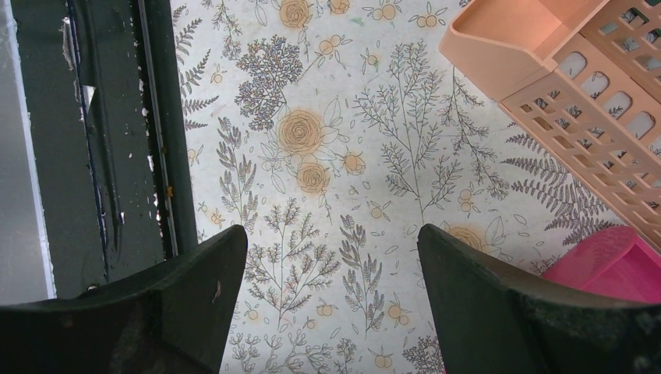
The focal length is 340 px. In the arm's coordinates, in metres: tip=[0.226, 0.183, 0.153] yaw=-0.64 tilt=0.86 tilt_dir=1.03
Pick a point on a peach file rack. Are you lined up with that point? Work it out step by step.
Peach file rack: at (556, 77)
Where the gripper would land if lowered vertically: (352, 208)
Gap right in the image ≈ 0.125 m
Gap up in the image ≈ 0.083 m
Image right, in the arm's axes = (cos(yaw), sin(yaw)) = (cos(-0.64), sin(-0.64)) = (0.802, -0.597)
Image up, in the arm's axes = (-sin(yaw), cos(yaw)) = (0.597, 0.802)
Move = gap right × image right + gap up × image up = 0.125 × (0.802, -0.597) + 0.083 × (0.597, 0.802) = (0.150, -0.008) m
Target = tip + move = (0.226, 0.183) + (0.150, -0.008) = (0.376, 0.175) m
Distance to move = √(0.150² + (-0.008)²) = 0.150 m
Lined up (within 0.02 m)? 0.150 ≥ 0.02, so no
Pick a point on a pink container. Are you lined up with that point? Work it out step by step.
Pink container: at (623, 273)
Where the gripper would land if lowered vertically: (352, 208)
Gap right in the image ≈ 0.219 m
Gap up in the image ≈ -0.051 m
Image right, in the arm's axes = (cos(yaw), sin(yaw)) = (cos(-0.64), sin(-0.64)) = (0.802, -0.597)
Image up, in the arm's axes = (-sin(yaw), cos(yaw)) = (0.597, 0.802)
Move = gap right × image right + gap up × image up = 0.219 × (0.802, -0.597) + (-0.051) × (0.597, 0.802) = (0.145, -0.172) m
Target = tip + move = (0.226, 0.183) + (0.145, -0.172) = (0.371, 0.011) m
Distance to move = √(0.145² + (-0.172)²) = 0.225 m
Lined up (within 0.02 m)? 0.225 ≥ 0.02, so no
